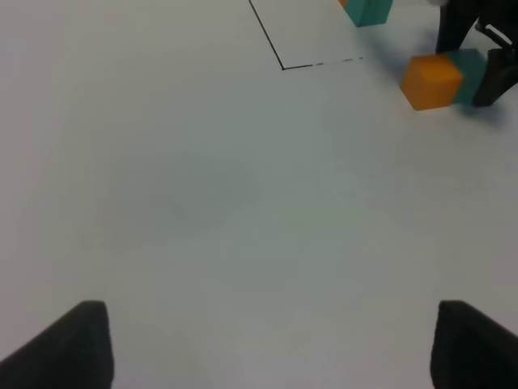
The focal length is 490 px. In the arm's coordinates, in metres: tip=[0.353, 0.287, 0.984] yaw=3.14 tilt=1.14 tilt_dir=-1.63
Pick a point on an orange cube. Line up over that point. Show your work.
Orange cube: pixel (430, 79)
Going straight down, the gripper lands: below the picture
Gap right in the picture ≈ 0.177 m
Gap up in the picture ≈ 0.338 m
Picture right, in the arm's axes = (cos(yaw), sin(yaw)) = (cos(3.14), sin(3.14)) = (-1.000, 0.002)
Picture up, in the arm's axes = (-sin(yaw), cos(yaw)) = (-0.002, -1.000)
Move = gap right × picture right + gap up × picture up = 0.177 × (-1.000, 0.002) + 0.338 × (-0.002, -1.000) = (-0.178, -0.338) m
Goal = tip + move = (0.353, 0.287) + (-0.178, -0.338) = (0.175, -0.051) m
Distance to move = √((-0.178)² + (-0.338)²) = 0.382 m
Lined up before the move (within 0.02 m)? 0.382 ≥ 0.02, so no
